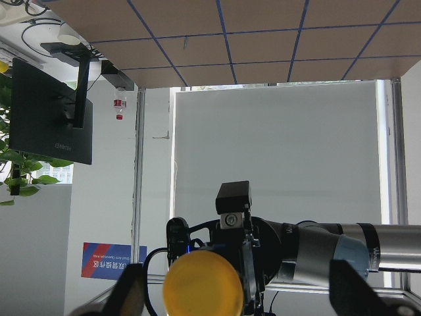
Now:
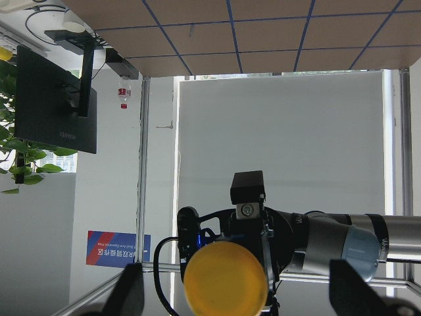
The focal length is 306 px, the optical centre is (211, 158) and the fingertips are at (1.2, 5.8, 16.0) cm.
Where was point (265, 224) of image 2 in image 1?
[248, 234]
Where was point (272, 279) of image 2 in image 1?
[254, 288]
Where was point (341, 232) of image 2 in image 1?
[331, 242]
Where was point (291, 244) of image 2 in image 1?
[278, 254]
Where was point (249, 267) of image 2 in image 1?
[225, 275]
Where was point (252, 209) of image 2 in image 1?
[236, 218]
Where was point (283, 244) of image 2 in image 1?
[270, 254]
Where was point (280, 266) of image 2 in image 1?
[267, 276]
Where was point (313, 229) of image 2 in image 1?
[303, 239]
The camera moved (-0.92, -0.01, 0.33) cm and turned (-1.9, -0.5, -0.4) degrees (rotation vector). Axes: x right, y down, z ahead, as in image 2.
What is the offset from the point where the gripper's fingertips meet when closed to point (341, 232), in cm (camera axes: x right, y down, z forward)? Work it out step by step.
Match in image 1: (331, 242)
Lens distortion: small
Without the rotation = (331, 242) rotated by (1.9, 0.5, 0.4) degrees = (332, 232)
Parallax in x = 332 - 341 = -9 px, too small to triangulate
Depth by eye ≈ 37.2 cm
Right of the camera = (x - centre x) * depth / focal length = (341 - 211) * 37.2 / 306 = 15.8 cm
Down from the camera = (y - centre y) * depth / focal length = (232 - 158) * 37.2 / 306 = 9.0 cm
Offset = (right, down, depth) - fingertips = (15.8, 9.0, 37.2) - (1.2, 5.8, 16.0) = (14.6, 3.2, 21.2) cm
Would closing now pinch that exact spot? no
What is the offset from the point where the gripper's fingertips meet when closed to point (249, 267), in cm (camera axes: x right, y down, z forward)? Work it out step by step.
Match in image 1: (225, 275)
Lens distortion: small
Without the rotation = (225, 275) rotated by (1.9, 0.5, 0.4) degrees = (227, 264)
Parallax in x = 227 - 249 = -22 px
Pixels from centre = 227 - 211 = 16 px
Depth = (focal length * move right - pixels from centre * move ahead) / parallax = (306 * (-0.92) - 16 * 0.33) / (-22) = (-281.52 - 5.28) / (-22) = -286.8 / (-22) = 13.0 cm
Right of the camera = (x - centre x) * depth / focal length = (249 - 211) * 13.0 / 306 = 1.6 cm
Down from the camera = (y - centre y) * depth / focal length = (267 - 158) * 13.0 / 306 = 4.6 cm
Offset = (right, down, depth) - fingertips = (1.6, 4.6, 13.0) - (1.2, 5.8, 16.0) = (0.4, -1.2, -3.0) cm
Would closing now pinch that exact spot? maybe
